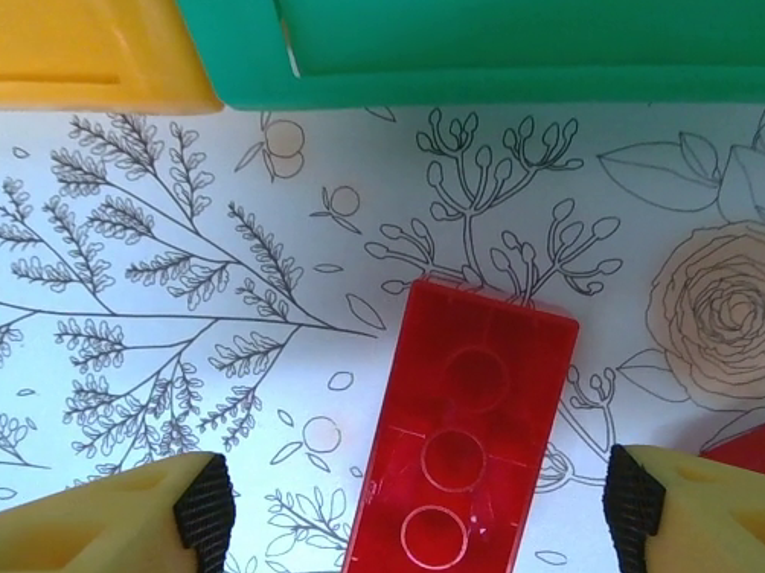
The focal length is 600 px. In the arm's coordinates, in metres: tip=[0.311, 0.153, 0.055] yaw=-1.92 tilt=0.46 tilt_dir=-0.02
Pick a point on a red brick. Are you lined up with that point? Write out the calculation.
Red brick: at (462, 457)
Spot straight below the gripper: (434, 434)
Gap right in the image ≈ 0.005 m
Gap up in the image ≈ -0.005 m
Image right, in the arm's axes = (cos(yaw), sin(yaw)) = (cos(-1.92), sin(-1.92)) = (-0.342, -0.940)
Image up, in the arm's axes = (-sin(yaw), cos(yaw)) = (0.940, -0.342)
Move = gap right × image right + gap up × image up = 0.005 × (-0.342, -0.940) + (-0.005) × (0.940, -0.342) = (-0.006, -0.003) m
New position = tip + move = (0.311, 0.153) + (-0.006, -0.003) = (0.305, 0.150) m
Distance to move = √((-0.006)² + (-0.003)²) = 0.007 m
Lined up (within 0.02 m)? 0.007 < 0.02, so yes
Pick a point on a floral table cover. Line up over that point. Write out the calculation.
Floral table cover: at (102, 264)
Spot straight below the gripper: (434, 434)
Gap right in the image ≈ -0.084 m
Gap up in the image ≈ 0.033 m
Image right, in the arm's axes = (cos(yaw), sin(yaw)) = (cos(-1.92), sin(-1.92)) = (-0.342, -0.940)
Image up, in the arm's axes = (-sin(yaw), cos(yaw)) = (0.940, -0.342)
Move = gap right × image right + gap up × image up = -0.084 × (-0.342, -0.940) + 0.033 × (0.940, -0.342) = (0.060, 0.068) m
New position = tip + move = (0.311, 0.153) + (0.060, 0.068) = (0.371, 0.221) m
Distance to move = √(0.060² + 0.068²) = 0.091 m
Already lined up (within 0.02 m)? 0.091 ≥ 0.02, so no
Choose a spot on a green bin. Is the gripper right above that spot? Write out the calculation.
Green bin: at (560, 22)
Spot straight below the gripper: (434, 434)
Gap right in the image ≈ 0.022 m
Gap up in the image ≈ 0.070 m
Image right, in the arm's axes = (cos(yaw), sin(yaw)) = (cos(-1.92), sin(-1.92)) = (-0.342, -0.940)
Image up, in the arm's axes = (-sin(yaw), cos(yaw)) = (0.940, -0.342)
Move = gap right × image right + gap up × image up = 0.022 × (-0.342, -0.940) + 0.070 × (0.940, -0.342) = (0.058, -0.045) m
New position = tip + move = (0.311, 0.153) + (0.058, -0.045) = (0.369, 0.108) m
Distance to move = √(0.058² + (-0.045)²) = 0.073 m
Lined up (within 0.02 m)? 0.073 ≥ 0.02, so no
